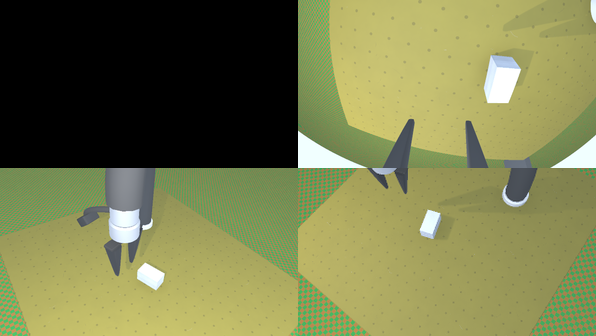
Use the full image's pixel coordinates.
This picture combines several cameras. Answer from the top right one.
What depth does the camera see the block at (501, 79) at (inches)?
8.7 inches
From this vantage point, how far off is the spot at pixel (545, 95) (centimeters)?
29.8 centimeters
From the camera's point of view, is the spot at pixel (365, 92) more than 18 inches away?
no
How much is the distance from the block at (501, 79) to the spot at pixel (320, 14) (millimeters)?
1452 millimeters
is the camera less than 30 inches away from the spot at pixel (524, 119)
yes
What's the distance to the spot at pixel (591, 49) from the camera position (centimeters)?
20.5 centimeters
